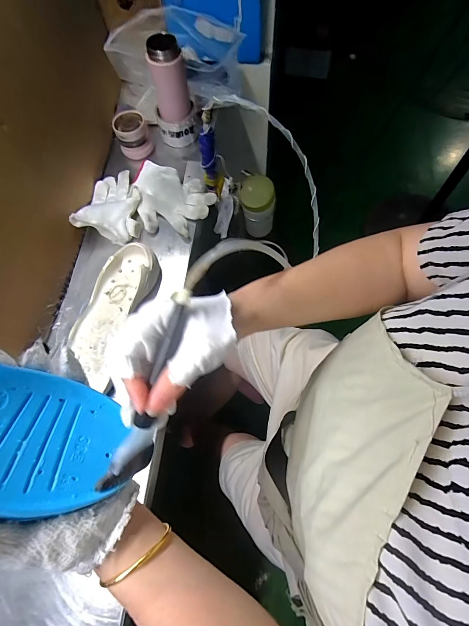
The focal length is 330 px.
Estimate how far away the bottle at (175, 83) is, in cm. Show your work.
Endpoints: (158, 32), (183, 148)
Actual span ≈ 22.9 cm
Span in pixels = √((183 - 158)² + (148 - 32)²) = 119 px
Depth = focal length × actual span / span in pixels = 330 × 22.9 / 119 = 63.5 cm
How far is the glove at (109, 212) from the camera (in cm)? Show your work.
Endpoints: (121, 171), (121, 245)
Actual span ≈ 14.0 cm
Span in pixels = 245 - 171 = 74 px
Depth = focal length × actual span / span in pixels = 330 × 14.0 / 74 = 62.4 cm
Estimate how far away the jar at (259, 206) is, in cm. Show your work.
Endpoints: (257, 174), (257, 238)
Actual span ≈ 14.5 cm
Span in pixels = 238 - 174 = 64 px
Depth = focal length × actual span / span in pixels = 330 × 14.5 / 64 = 74.8 cm
